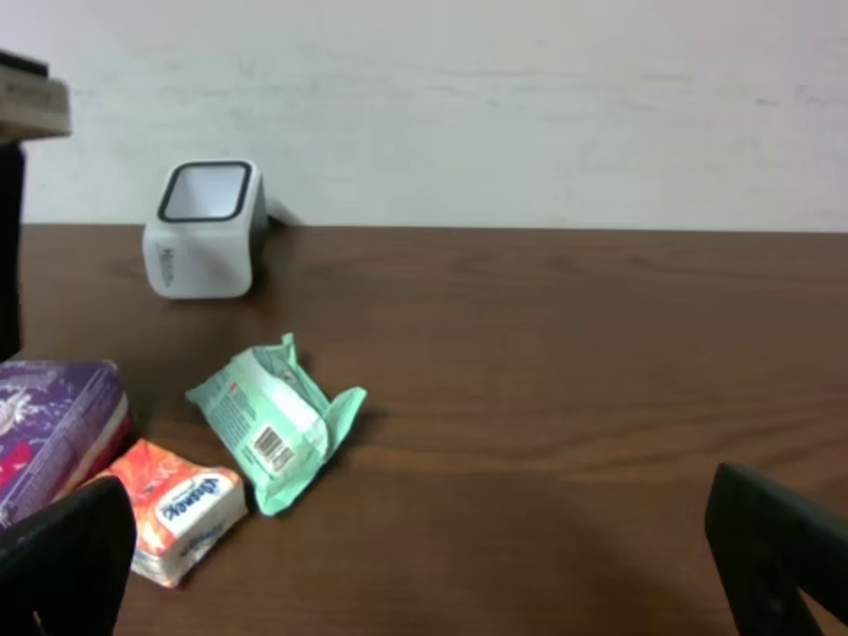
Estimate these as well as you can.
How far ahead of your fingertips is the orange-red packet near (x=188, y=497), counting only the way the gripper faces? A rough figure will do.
132mm
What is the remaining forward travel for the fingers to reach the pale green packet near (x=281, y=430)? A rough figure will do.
179mm
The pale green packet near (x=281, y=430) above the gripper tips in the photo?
yes
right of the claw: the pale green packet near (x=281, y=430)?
no
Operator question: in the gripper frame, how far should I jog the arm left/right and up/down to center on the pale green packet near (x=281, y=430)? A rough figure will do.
left by 68mm and down by 111mm
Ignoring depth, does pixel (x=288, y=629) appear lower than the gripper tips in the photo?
yes
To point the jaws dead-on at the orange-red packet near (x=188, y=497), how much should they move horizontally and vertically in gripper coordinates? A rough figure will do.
left by 102mm and down by 114mm
